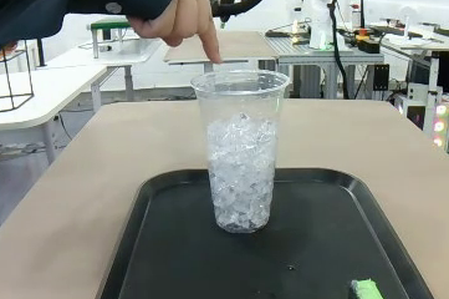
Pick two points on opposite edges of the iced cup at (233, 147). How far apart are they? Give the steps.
Actual size ≈ 16.0 cm
Opposite edges: (224, 230), (242, 70)
Size in the image = √((242 − 224)² + (230 − 70)²) = 161 px
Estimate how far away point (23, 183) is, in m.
2.65
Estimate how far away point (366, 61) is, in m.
2.16
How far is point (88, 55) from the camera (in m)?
2.50
